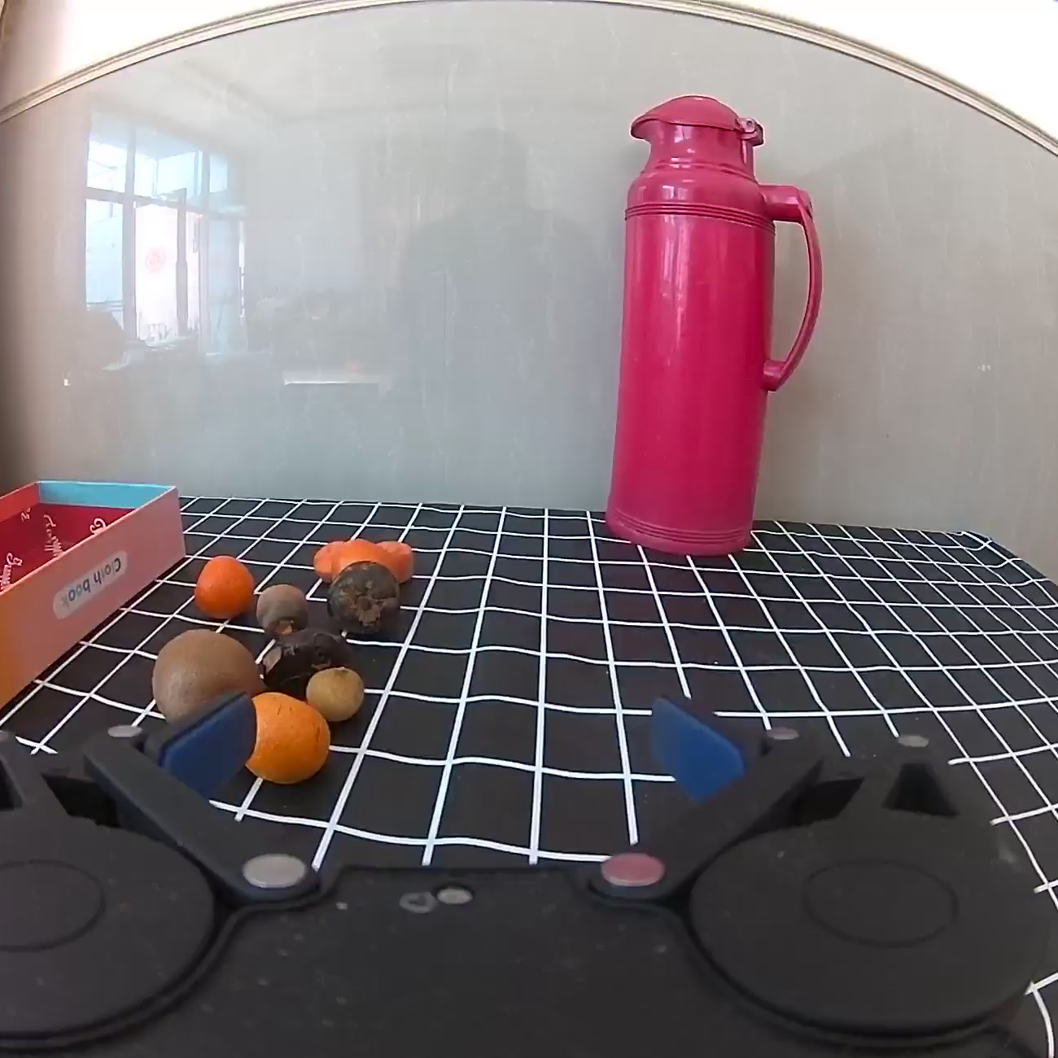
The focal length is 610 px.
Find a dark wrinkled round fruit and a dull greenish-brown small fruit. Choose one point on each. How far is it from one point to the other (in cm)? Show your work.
Dark wrinkled round fruit: pixel (363, 592), depth: about 34.6 cm
Dull greenish-brown small fruit: pixel (336, 692), depth: about 27.1 cm
Offset across the image: about 4.1 cm
Depth offset = 34.6 - 27.1 = 7.5 cm
Total distance = sqrt(offset across the image^2 + depth offset^2) = sqrt(4.1^2 + 7.5^2) = 8.5 cm
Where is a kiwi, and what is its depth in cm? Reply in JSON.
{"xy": [200, 666], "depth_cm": 24.7}
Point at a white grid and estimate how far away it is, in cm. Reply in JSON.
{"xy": [589, 592], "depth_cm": 40.9}
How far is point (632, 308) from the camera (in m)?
0.46
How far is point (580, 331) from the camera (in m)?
0.54
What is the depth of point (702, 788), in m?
0.10
